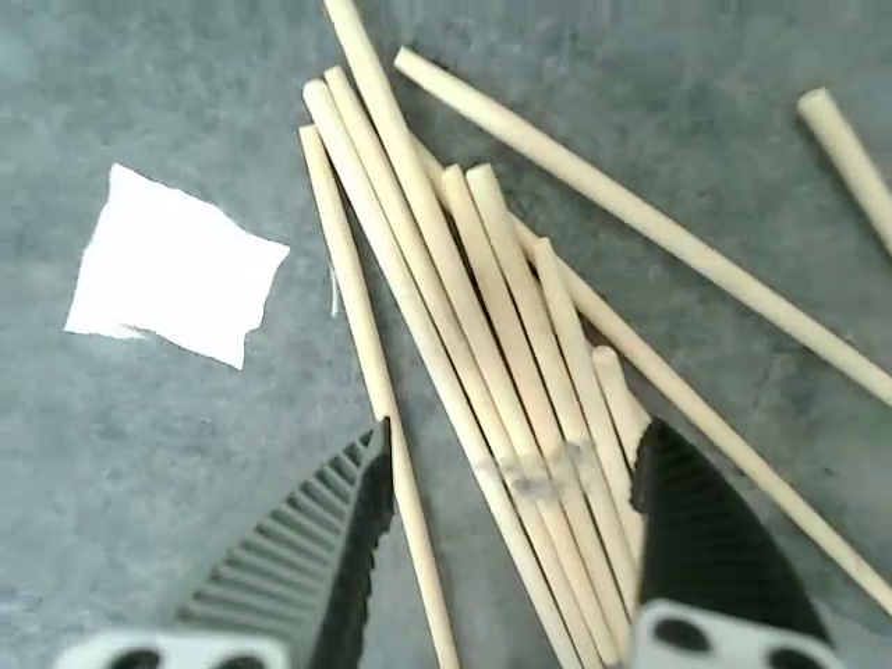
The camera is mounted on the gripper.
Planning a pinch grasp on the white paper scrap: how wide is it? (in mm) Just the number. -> 37
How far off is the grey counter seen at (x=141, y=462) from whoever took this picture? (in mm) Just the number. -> 159
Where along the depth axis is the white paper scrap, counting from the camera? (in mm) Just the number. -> 132
